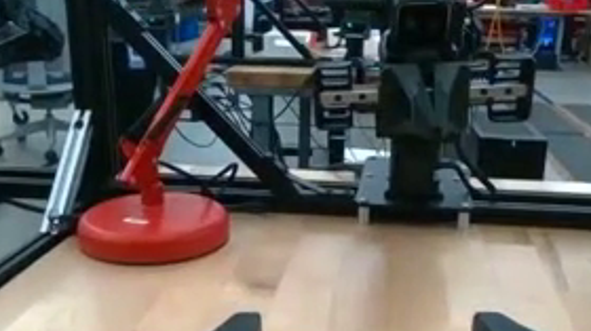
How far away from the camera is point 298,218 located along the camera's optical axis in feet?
2.467

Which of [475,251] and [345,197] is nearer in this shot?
[475,251]

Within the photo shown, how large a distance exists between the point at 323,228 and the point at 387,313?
0.674 ft

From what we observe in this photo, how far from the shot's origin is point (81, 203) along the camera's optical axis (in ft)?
2.499

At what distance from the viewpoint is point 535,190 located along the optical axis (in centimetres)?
80.5

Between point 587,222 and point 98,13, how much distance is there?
583mm

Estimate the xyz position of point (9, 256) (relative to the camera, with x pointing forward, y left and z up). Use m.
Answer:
(0.621, 0.262, -0.084)

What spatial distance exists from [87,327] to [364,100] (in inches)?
13.11

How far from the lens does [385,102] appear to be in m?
0.647

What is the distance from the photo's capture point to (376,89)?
0.662m

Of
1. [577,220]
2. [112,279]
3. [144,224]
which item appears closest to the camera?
[112,279]

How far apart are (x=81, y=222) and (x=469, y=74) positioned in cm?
39.6

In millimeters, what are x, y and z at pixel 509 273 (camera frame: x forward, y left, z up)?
(610, -197, -99)

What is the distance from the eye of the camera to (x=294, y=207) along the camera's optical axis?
2.544 feet

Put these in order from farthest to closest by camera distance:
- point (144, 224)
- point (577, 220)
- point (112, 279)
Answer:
point (577, 220)
point (144, 224)
point (112, 279)

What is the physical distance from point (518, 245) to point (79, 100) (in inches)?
19.92

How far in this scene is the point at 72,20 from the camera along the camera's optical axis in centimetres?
76.3

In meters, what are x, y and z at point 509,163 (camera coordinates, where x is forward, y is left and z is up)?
(2.542, -0.809, 0.005)

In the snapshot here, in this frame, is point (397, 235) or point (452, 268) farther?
point (397, 235)

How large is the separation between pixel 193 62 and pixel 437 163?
11.31 inches

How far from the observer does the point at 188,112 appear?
0.841m

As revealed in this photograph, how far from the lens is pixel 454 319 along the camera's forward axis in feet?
1.689
